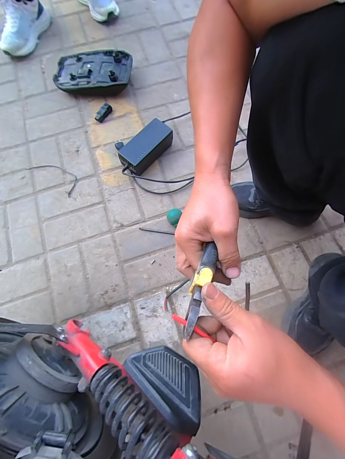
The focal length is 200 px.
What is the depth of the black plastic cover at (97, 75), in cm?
71.4
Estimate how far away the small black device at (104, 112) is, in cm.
68.9
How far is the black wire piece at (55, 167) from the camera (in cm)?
63.4
